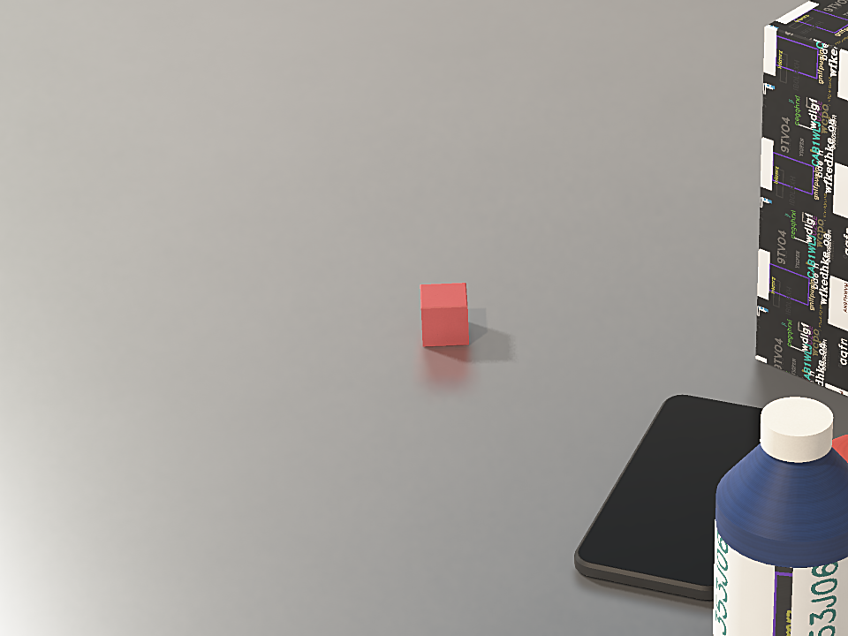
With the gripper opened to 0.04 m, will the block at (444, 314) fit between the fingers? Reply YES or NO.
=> YES.
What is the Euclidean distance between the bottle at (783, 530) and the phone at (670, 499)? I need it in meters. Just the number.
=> 0.18
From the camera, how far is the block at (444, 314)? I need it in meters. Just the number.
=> 1.49
